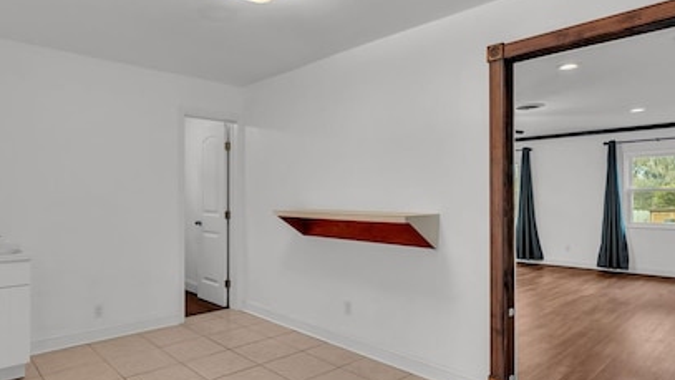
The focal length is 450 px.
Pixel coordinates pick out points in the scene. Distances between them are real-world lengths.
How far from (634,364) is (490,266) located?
175 centimetres

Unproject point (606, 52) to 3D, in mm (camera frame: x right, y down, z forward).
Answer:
(2170, -1117, 3898)

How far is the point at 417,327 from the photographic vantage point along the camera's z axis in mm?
3327

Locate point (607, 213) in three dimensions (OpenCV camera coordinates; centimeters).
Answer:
(458, 41, 812)

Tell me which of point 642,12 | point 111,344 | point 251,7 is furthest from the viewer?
point 111,344

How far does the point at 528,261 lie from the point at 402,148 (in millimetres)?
6810

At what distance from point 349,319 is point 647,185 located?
263 inches

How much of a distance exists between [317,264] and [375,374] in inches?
44.9

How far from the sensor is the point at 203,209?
538 cm

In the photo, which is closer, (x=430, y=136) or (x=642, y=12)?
(x=642, y=12)

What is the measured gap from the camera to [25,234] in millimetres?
3465

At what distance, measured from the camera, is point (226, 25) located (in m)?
3.22

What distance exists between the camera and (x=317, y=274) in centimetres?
410

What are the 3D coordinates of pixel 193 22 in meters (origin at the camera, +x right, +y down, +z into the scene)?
(-1.02, -1.17, 3.13)

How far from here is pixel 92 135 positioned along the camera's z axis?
3.84 metres

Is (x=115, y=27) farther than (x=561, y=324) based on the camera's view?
No

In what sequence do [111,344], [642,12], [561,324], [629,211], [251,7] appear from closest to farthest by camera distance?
[642,12] → [251,7] → [111,344] → [561,324] → [629,211]

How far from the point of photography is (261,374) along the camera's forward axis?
10.5 ft

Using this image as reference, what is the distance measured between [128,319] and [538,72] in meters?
4.47

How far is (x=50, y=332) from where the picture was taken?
354 centimetres

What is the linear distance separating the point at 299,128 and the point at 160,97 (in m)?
1.38

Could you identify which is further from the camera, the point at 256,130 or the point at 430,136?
the point at 256,130

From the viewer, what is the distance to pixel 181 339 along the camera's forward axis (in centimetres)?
390
